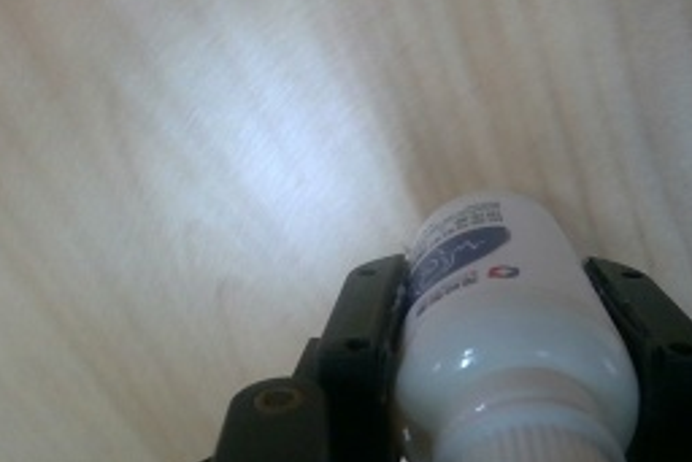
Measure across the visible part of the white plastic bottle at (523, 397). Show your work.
Actual size ≈ 3.1 cm
Endpoints: (396, 397), (636, 397)
Apparent size = 636 - 396 = 240 px
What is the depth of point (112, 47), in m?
0.119
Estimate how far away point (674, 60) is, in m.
0.117
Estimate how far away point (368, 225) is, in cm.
13.1
